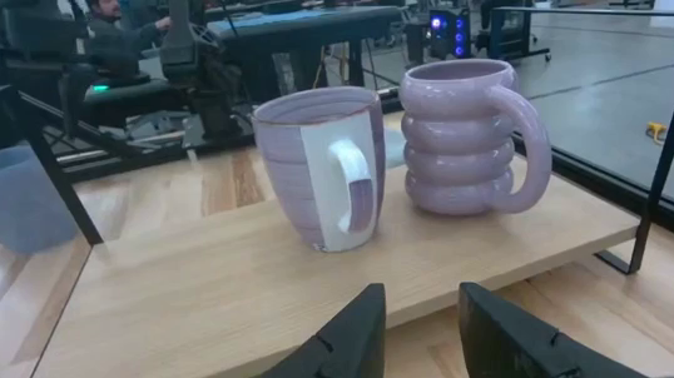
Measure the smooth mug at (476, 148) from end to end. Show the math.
Real size ~ 12.2 cm
Endpoints: (471, 59), (481, 211)
Size in the image = sqrt((481 - 471)**2 + (211 - 59)**2) = 152 px
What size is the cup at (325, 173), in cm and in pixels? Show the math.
Real size ~ 12.1 cm
Endpoints: (312, 91), (339, 250)
Size in the image = sqrt((339 - 312)**2 + (250 - 91)**2) = 161 px
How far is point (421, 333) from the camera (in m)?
0.29
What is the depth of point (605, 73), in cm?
372.1
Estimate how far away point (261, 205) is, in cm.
38.3
